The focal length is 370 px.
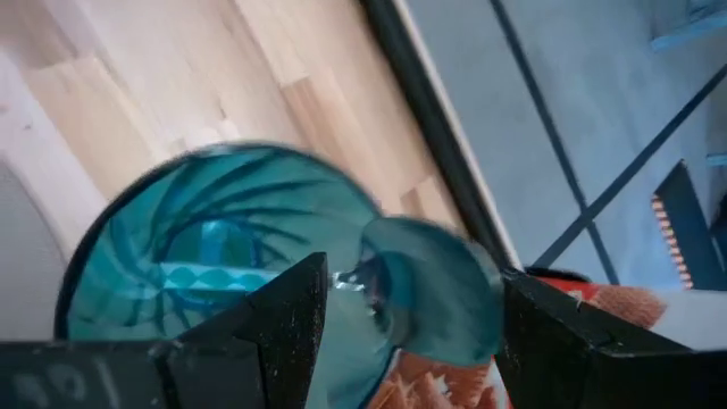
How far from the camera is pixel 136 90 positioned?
8.74 inches

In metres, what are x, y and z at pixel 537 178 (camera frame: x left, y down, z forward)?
(-0.773, -0.132, 1.683)

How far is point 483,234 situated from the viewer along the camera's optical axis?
33.5cm

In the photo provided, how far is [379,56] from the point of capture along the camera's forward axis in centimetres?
30.5

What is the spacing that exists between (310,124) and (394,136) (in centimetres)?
7.4

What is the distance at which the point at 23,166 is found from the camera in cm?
19.5

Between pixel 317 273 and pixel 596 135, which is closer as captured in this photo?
pixel 317 273

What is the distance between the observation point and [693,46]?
8.305 feet

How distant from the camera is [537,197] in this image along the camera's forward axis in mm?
1675

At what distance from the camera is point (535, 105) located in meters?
1.709

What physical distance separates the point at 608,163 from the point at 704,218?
45.17 inches

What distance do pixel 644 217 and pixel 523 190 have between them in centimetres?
105.1

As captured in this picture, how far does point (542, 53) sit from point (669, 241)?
57.82 inches

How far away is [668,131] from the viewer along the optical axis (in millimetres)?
2310

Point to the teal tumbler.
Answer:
[217, 273]

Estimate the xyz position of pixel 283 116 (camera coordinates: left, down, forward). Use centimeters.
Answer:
(6.2, -6.6, 26.4)

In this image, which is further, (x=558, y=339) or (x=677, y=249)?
(x=677, y=249)

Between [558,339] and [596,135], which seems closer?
[558,339]
